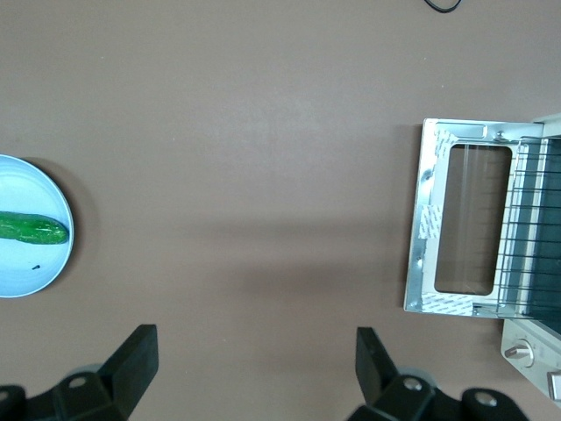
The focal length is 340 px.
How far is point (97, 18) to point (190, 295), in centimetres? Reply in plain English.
As the crow flies, point (97, 18) to point (190, 295) is 45.5 cm.
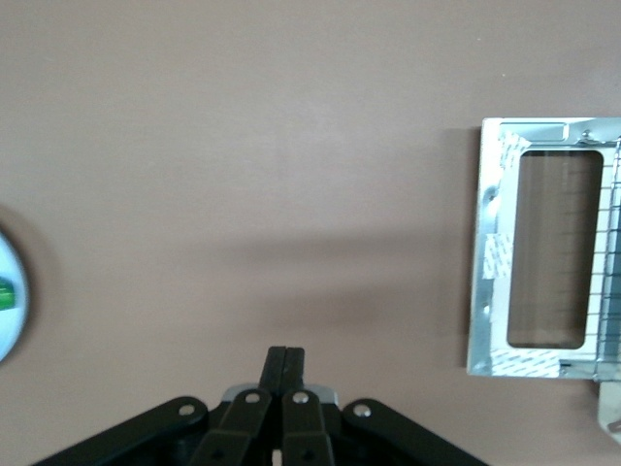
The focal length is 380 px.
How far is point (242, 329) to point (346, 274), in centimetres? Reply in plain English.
As the crow flies, point (242, 329) to point (346, 274) is 14.7 cm.
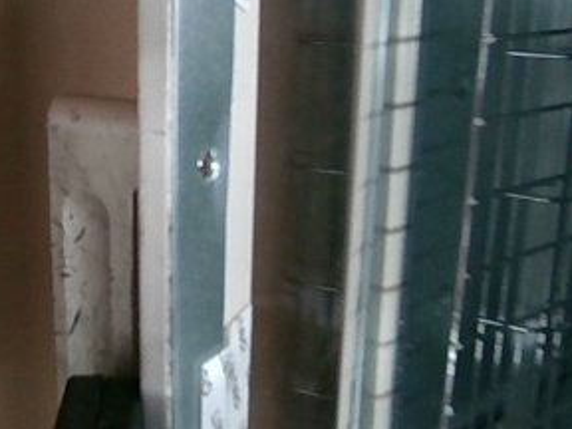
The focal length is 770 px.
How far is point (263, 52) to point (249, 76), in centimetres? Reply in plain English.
As the crow flies, point (263, 52) to point (249, 76) is 13.6 cm.
